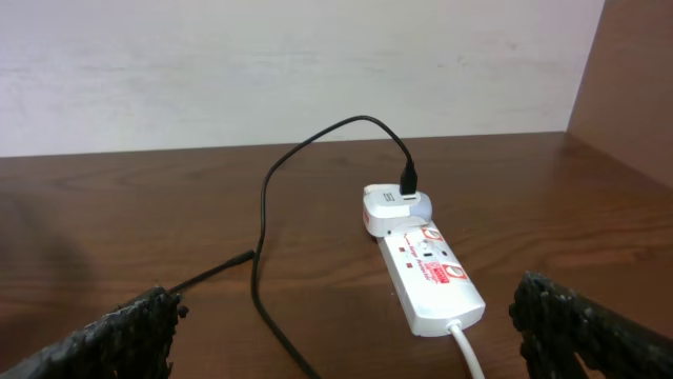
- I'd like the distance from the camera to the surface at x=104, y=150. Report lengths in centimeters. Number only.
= 58.4
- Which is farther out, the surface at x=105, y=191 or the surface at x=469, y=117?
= surface at x=469, y=117
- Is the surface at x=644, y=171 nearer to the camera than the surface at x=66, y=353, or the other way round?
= surface at x=66, y=353
